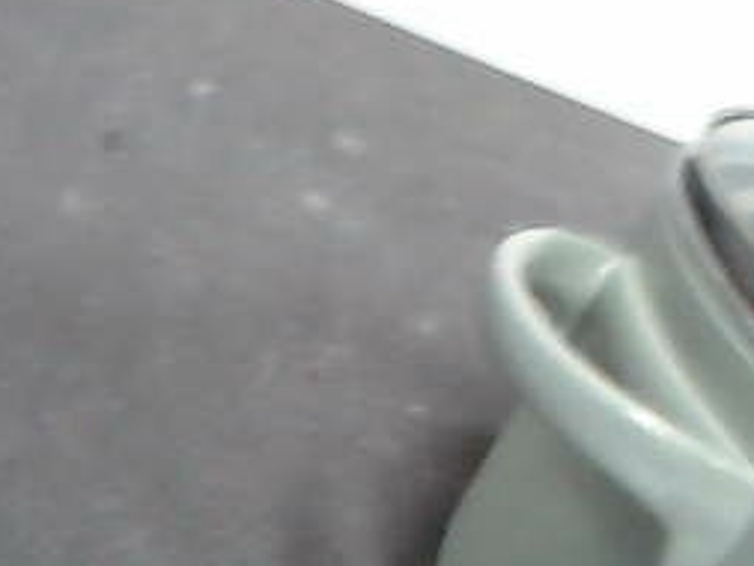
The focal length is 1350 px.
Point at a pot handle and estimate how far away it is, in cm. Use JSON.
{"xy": [672, 457], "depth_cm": 21.1}
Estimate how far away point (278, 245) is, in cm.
47.0
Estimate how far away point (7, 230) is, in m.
0.40
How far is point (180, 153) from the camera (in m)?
0.49
